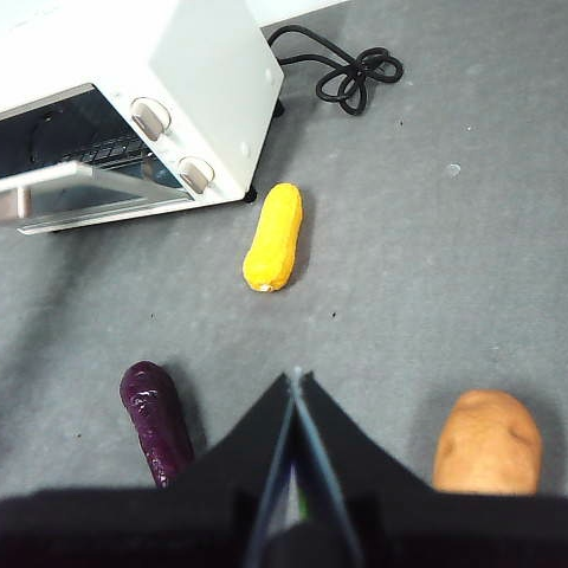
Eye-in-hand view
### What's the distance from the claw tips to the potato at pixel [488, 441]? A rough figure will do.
approx. 21 centimetres

